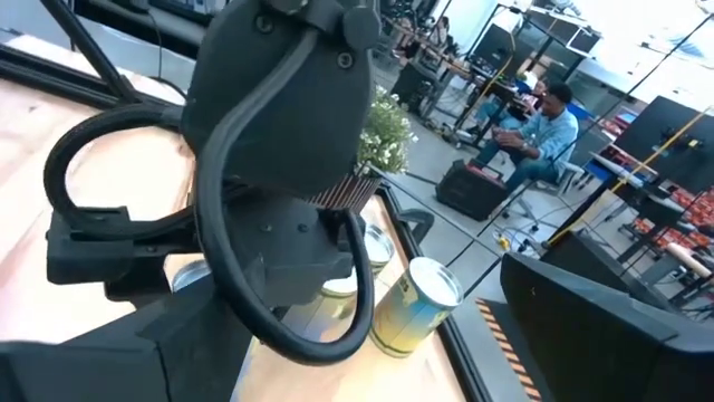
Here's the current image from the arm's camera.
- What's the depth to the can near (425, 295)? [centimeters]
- 36.6 cm
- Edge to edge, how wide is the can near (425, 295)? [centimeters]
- 6.0 cm
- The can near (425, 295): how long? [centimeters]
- 11.6 cm
